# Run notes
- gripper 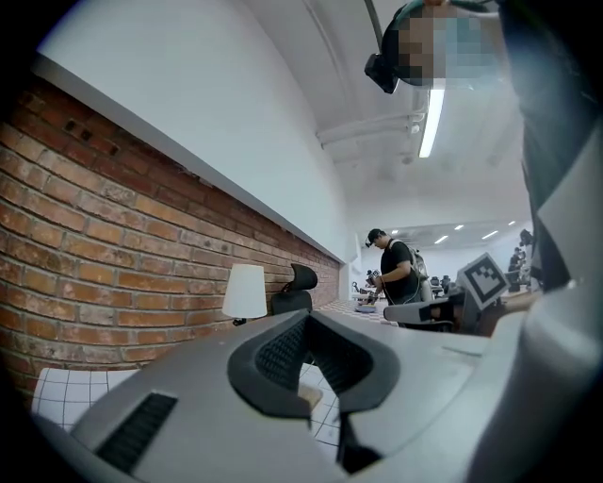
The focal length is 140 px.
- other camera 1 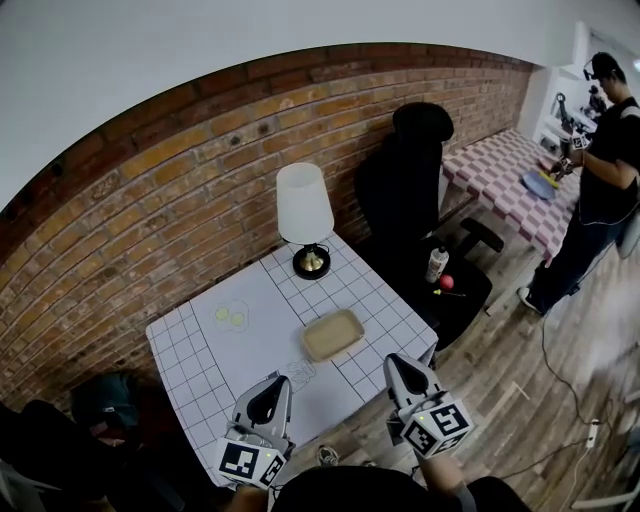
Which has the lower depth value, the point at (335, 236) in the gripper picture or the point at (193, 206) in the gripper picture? Pretty sure it's the point at (193, 206) in the gripper picture.
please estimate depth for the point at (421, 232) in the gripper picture The depth is 470.0 centimeters.
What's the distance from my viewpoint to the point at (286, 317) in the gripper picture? The point at (286, 317) in the gripper picture sits about 9.6 centimeters away.
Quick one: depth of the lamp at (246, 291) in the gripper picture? The lamp at (246, 291) in the gripper picture sits about 42.6 centimeters away.
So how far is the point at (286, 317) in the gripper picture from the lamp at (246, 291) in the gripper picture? Around 38.7 centimeters.
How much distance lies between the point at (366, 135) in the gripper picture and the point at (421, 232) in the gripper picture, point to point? Straight line: 518.9 centimeters.
